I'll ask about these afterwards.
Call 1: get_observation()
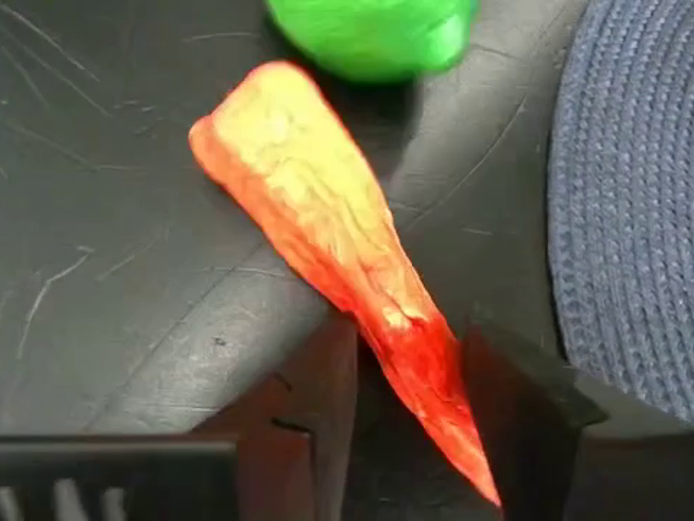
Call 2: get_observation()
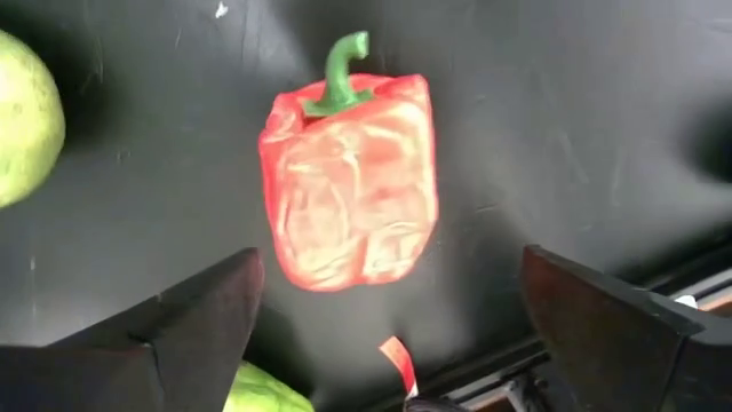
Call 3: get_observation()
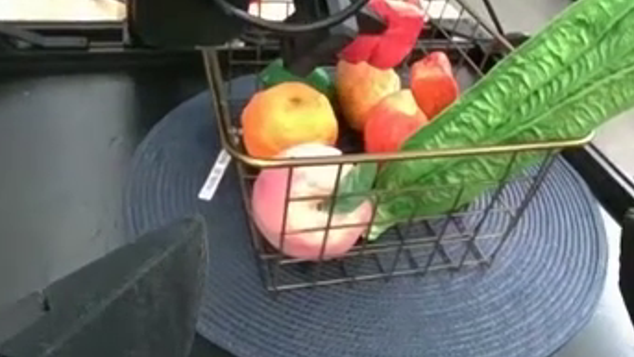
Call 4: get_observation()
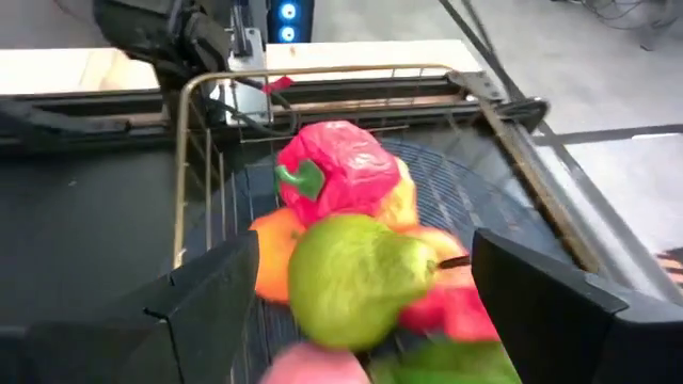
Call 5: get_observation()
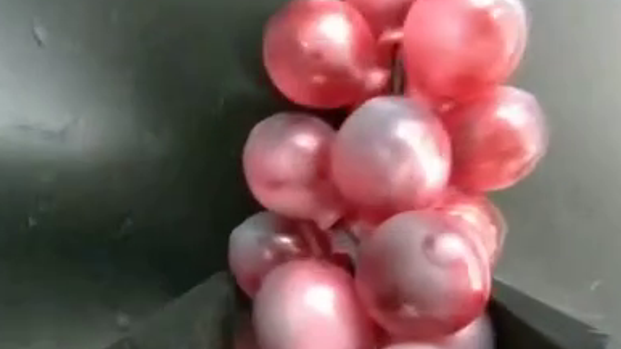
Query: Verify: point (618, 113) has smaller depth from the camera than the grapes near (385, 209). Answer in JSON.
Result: {"estimate": false}
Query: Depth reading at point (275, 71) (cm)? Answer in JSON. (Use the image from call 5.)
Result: {"estimate_cm": 9}
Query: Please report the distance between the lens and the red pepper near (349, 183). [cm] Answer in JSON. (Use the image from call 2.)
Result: {"estimate_cm": 12}
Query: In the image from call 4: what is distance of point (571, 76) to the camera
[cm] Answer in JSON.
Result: {"estimate_cm": 199}
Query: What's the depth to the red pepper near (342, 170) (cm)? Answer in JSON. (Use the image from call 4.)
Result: {"estimate_cm": 20}
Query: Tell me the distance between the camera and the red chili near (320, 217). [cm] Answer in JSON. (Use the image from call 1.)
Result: {"estimate_cm": 9}
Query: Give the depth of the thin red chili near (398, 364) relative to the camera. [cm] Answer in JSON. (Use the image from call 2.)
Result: {"estimate_cm": 23}
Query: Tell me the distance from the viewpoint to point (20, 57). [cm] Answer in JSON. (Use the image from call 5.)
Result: {"estimate_cm": 10}
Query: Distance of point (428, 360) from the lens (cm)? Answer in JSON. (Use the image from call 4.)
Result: {"estimate_cm": 18}
